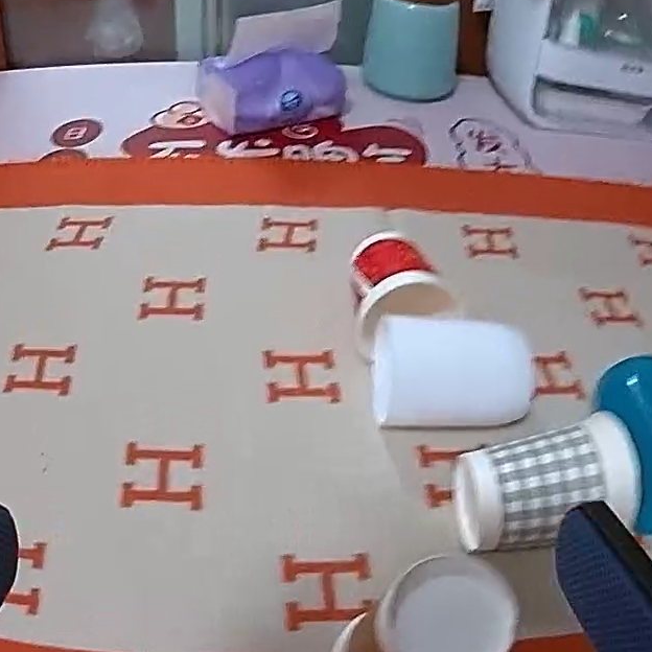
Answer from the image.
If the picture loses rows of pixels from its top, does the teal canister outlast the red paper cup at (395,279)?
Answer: no
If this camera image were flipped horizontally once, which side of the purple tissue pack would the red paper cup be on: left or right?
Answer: left
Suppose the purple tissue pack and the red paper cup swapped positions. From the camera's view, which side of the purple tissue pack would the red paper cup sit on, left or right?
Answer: left
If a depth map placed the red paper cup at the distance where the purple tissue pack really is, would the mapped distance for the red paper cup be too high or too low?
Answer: too high
